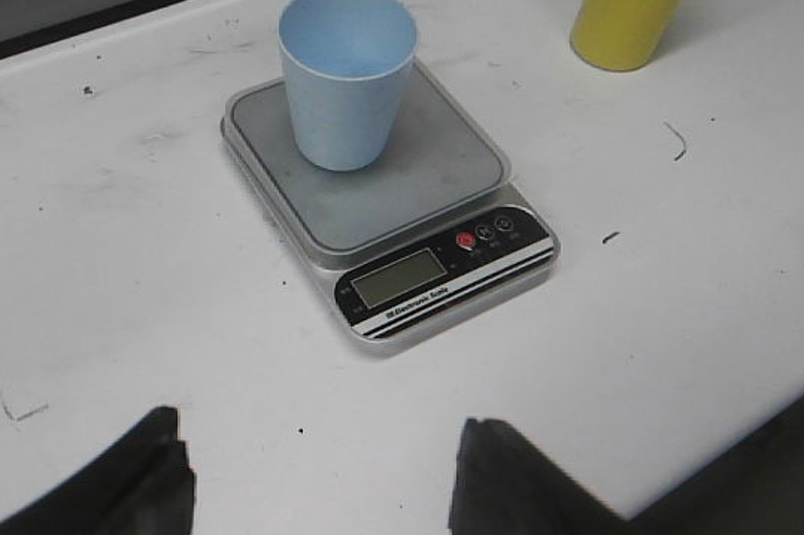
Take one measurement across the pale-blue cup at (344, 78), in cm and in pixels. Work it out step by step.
True span ≈ 6.4 cm
Edge pixels: (285, 78), (406, 78)
Span in the image = 406 − 285 = 121 px
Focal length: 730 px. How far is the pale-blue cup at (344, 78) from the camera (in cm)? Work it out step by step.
Depth = focal length × true span ÷ span in the image = 730 × 6.4 ÷ 121 = 38.6 cm
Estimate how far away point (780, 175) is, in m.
0.515
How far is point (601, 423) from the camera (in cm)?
40.5
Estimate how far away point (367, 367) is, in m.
0.417
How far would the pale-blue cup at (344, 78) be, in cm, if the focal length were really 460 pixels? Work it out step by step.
Depth = focal length × true span ÷ span in the image = 460 × 6.4 ÷ 121 = 24.3 cm
